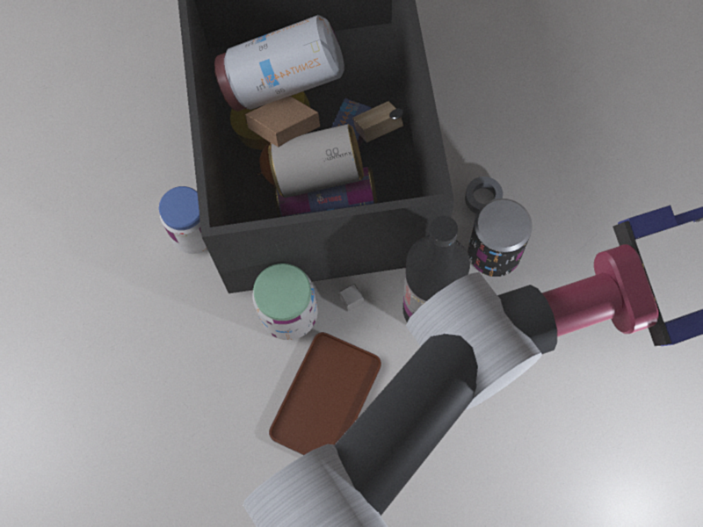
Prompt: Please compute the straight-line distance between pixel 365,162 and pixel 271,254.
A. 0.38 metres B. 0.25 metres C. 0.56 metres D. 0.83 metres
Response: B

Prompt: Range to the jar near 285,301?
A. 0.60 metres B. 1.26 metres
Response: B

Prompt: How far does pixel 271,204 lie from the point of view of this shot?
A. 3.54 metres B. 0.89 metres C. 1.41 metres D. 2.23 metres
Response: C

